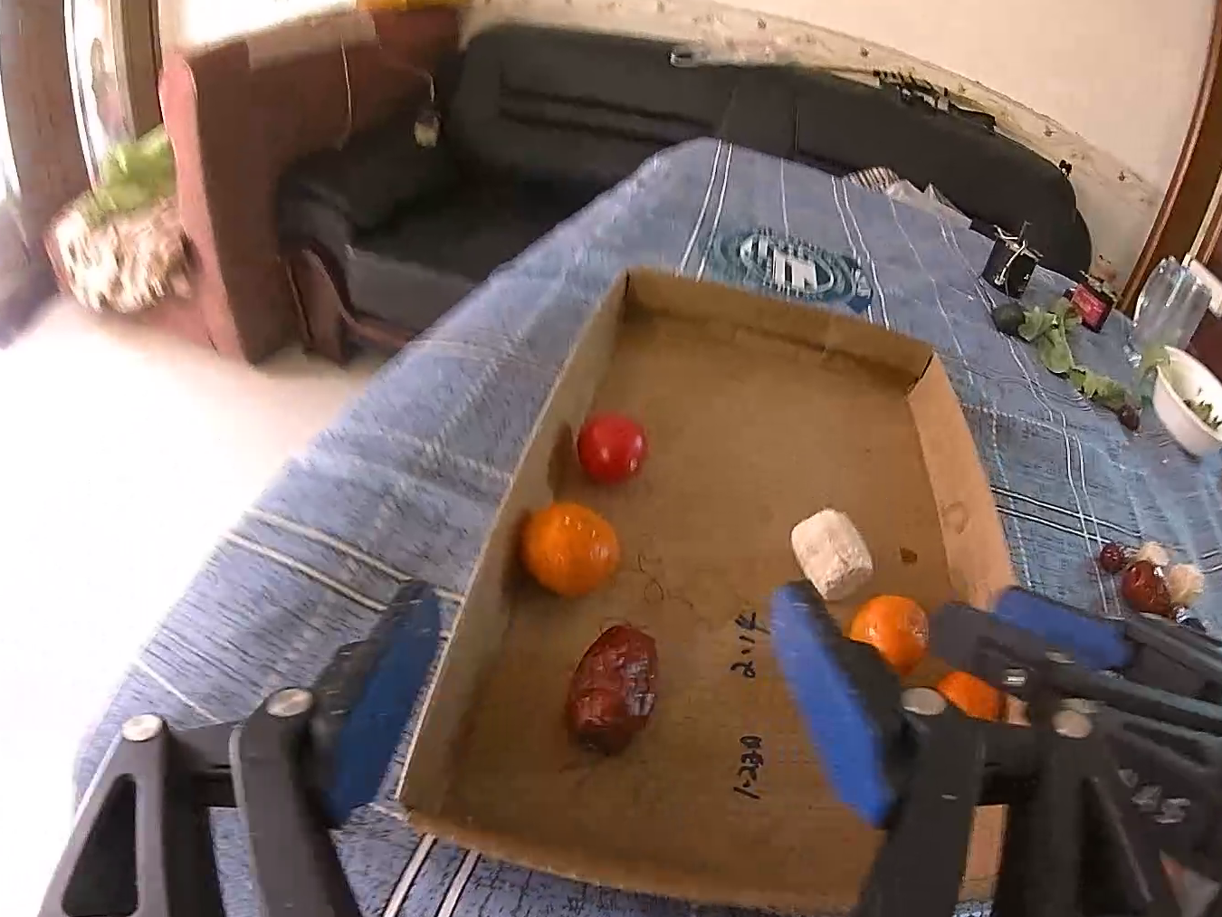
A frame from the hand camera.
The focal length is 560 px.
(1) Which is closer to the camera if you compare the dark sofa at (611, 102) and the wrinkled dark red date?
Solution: wrinkled dark red date
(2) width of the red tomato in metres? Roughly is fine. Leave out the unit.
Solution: 0.03
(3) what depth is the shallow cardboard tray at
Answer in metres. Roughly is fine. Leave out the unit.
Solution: 0.27
